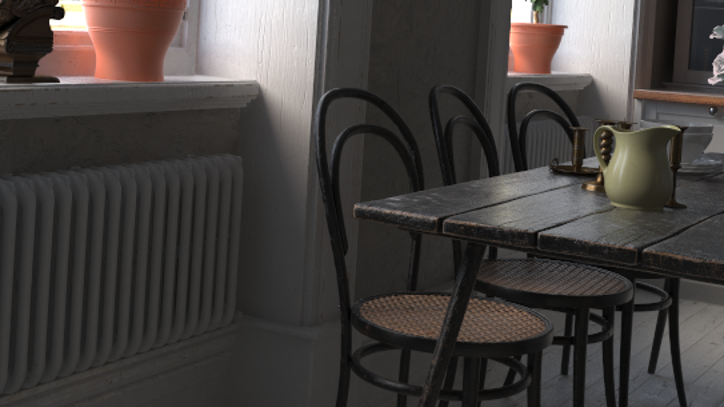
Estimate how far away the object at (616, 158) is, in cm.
254.9
